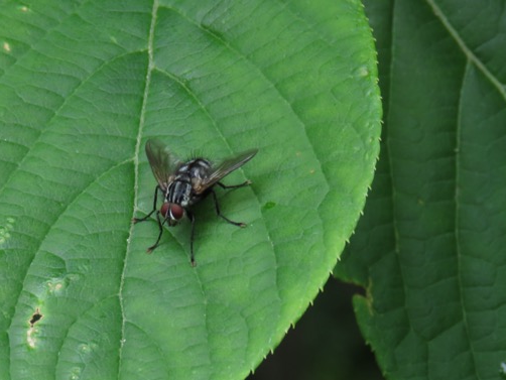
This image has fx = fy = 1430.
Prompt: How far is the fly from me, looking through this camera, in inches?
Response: 4.7 inches

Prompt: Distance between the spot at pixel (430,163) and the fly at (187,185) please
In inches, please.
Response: 1.0 inches

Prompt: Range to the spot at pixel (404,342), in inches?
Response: 5.2 inches

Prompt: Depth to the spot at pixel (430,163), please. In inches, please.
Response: 5.2 inches

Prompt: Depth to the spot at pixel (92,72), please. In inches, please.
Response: 4.6 inches

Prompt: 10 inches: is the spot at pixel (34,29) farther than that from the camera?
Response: no

